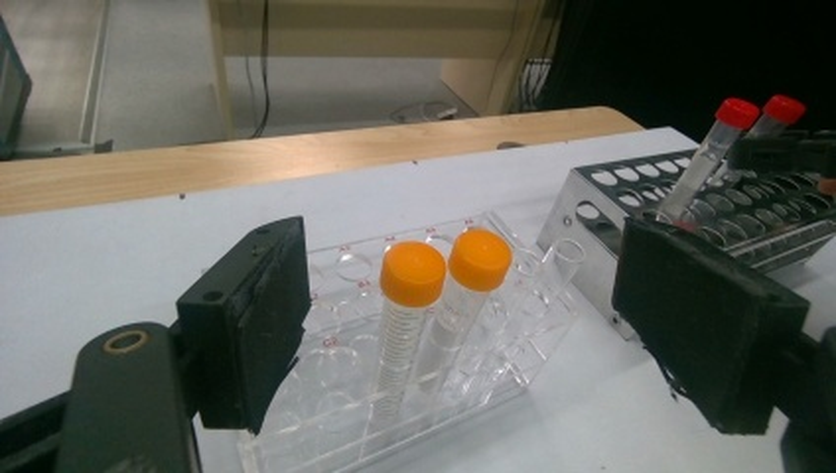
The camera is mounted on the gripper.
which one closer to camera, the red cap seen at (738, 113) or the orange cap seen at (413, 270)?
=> the orange cap
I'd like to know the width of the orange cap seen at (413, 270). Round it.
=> approximately 2 centimetres
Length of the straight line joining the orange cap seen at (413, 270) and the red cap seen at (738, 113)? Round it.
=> approximately 26 centimetres
